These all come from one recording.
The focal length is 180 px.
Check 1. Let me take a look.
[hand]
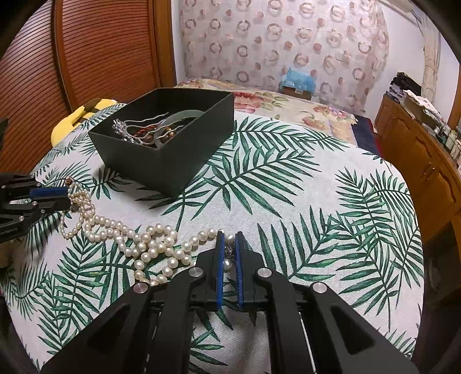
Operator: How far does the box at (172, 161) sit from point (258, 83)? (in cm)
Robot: 203.2
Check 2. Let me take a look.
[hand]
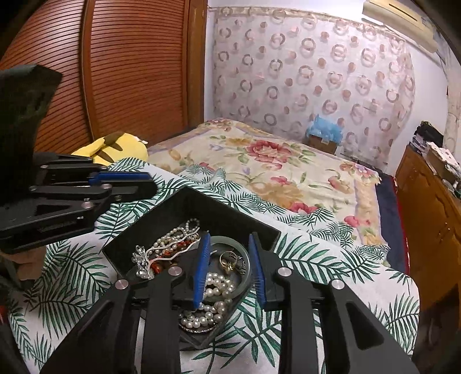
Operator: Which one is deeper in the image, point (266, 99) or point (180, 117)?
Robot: point (266, 99)
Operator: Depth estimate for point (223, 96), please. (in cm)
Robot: 195.6
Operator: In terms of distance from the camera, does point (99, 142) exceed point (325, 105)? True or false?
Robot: false
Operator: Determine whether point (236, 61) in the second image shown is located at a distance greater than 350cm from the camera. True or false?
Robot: false
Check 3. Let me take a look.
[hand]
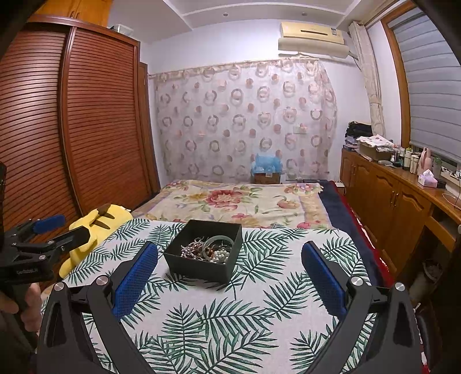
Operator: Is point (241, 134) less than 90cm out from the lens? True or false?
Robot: false
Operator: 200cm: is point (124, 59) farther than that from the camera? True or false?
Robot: false
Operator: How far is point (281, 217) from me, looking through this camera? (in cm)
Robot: 102.7
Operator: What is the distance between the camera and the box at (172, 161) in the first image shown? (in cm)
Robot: 13.2
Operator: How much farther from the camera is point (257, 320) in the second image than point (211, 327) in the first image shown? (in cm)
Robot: 5.4
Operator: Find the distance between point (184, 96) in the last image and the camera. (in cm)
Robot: 198.8
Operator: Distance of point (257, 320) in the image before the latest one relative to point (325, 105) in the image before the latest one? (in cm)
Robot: 195.0
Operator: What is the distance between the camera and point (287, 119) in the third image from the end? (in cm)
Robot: 86.8
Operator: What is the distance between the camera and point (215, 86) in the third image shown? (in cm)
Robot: 189.2
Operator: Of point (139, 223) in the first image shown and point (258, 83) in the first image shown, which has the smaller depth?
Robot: point (139, 223) in the first image shown
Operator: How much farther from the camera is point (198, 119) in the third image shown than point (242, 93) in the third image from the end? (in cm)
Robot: 99.9
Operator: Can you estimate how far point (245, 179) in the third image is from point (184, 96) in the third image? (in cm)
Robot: 137.1
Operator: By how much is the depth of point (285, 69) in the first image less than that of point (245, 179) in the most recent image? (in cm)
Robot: 79.6
